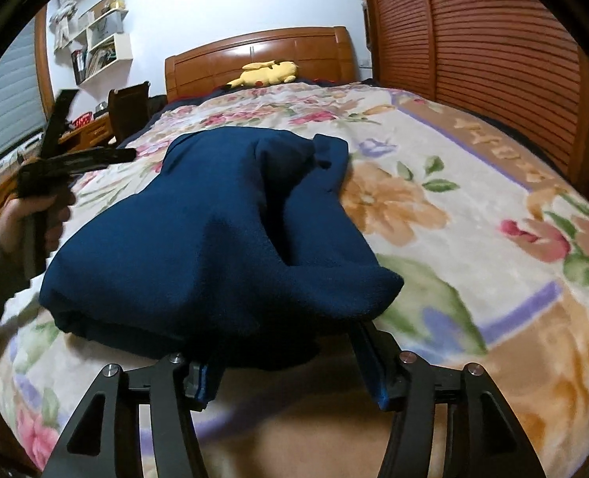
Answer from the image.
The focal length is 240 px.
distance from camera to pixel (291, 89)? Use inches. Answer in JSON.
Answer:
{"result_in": 47.4}
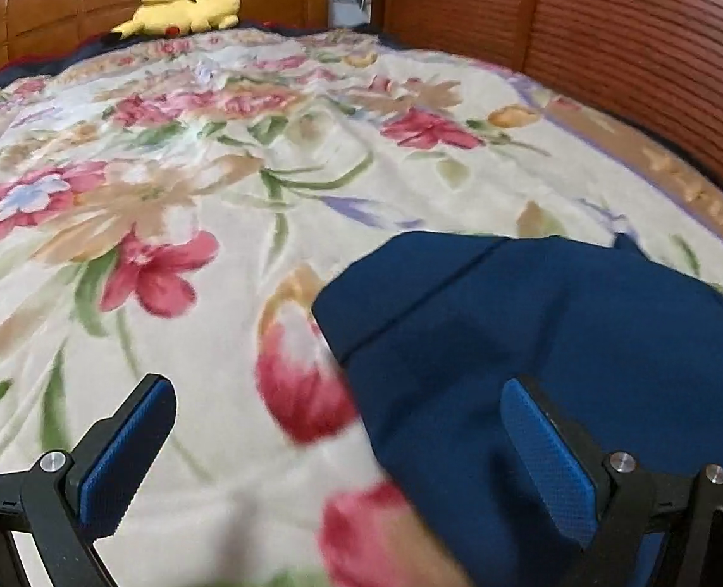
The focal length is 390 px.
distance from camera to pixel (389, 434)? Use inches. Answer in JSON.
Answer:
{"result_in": 6.3}
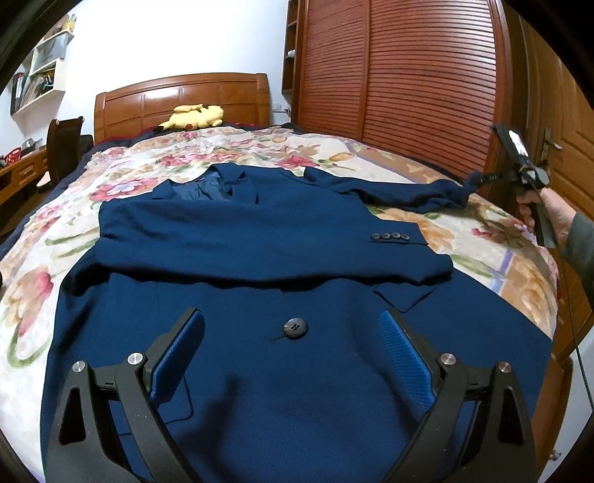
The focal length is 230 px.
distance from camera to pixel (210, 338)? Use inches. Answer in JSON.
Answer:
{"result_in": 6.2}
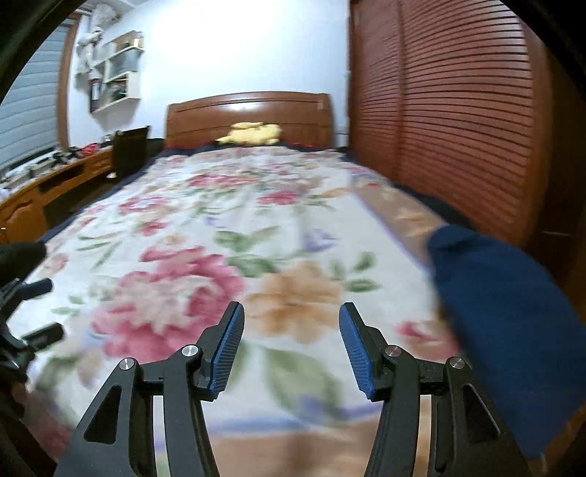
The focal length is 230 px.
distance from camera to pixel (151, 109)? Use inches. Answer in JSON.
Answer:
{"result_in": 60.4}
